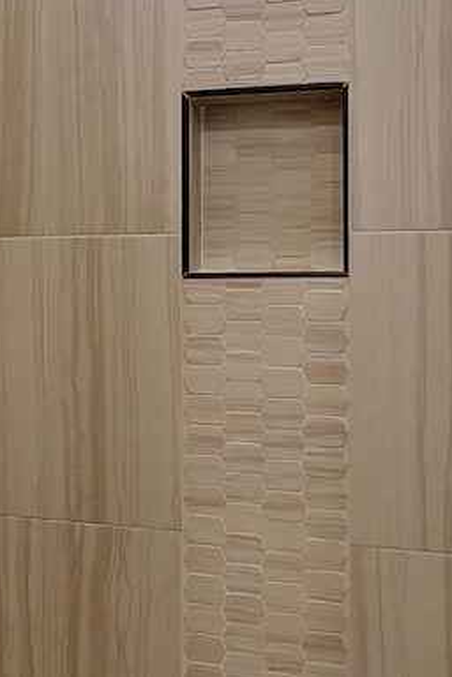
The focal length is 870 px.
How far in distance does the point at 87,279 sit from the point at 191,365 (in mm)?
275

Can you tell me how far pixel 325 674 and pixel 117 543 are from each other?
46cm

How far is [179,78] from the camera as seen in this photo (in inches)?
64.9

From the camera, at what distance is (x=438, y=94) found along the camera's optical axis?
152cm

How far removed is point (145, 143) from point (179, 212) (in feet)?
0.50

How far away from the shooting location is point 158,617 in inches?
69.4

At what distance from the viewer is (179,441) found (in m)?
1.72

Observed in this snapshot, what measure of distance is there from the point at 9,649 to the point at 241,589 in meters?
0.53

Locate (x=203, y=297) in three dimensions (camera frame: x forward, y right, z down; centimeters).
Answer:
(168, -4, -8)

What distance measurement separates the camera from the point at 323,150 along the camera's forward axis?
1.65 meters

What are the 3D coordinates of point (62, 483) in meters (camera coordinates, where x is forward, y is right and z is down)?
(1.80, -0.33, 0.29)

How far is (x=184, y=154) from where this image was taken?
1661 millimetres

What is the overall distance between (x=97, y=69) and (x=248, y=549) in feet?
3.22

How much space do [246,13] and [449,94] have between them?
41 centimetres

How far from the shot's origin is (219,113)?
1.70m

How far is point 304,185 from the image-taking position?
166 cm

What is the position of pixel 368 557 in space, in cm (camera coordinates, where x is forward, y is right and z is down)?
(163, 26, 40)

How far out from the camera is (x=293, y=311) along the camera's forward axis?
163cm
